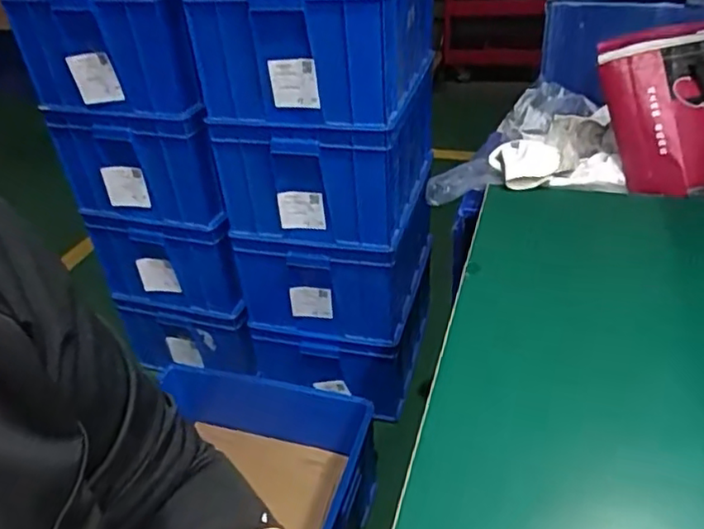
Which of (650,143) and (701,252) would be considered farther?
(650,143)

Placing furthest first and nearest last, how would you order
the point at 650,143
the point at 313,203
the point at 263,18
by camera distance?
the point at 313,203, the point at 263,18, the point at 650,143

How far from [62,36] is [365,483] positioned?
3.955ft

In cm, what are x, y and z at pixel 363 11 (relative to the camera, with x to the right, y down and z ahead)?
(2.0, -45.9, 110.5)

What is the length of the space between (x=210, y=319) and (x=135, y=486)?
1362 mm

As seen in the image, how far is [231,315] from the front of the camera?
1.65m

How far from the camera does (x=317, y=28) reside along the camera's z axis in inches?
44.83

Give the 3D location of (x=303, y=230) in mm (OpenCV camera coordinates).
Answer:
(-111, -79, 1403)

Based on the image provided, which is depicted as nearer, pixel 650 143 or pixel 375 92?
pixel 650 143

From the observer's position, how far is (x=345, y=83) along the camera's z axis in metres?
1.18

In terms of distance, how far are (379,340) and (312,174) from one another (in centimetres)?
45.7

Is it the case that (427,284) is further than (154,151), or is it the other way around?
(427,284)

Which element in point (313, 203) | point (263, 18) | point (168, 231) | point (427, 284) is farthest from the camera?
point (427, 284)

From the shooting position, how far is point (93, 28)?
1.26 m

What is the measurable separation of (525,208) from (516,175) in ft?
0.18

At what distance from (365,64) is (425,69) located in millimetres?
430

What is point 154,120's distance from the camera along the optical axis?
1354 mm

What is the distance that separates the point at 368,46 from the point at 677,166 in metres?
0.58

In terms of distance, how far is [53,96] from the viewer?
1.40 meters

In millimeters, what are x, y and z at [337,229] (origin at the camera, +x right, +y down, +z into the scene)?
(-32, -79, 1364)

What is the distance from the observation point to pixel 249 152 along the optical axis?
4.341 feet

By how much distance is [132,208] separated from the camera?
59.50 inches

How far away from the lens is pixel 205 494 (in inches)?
13.77
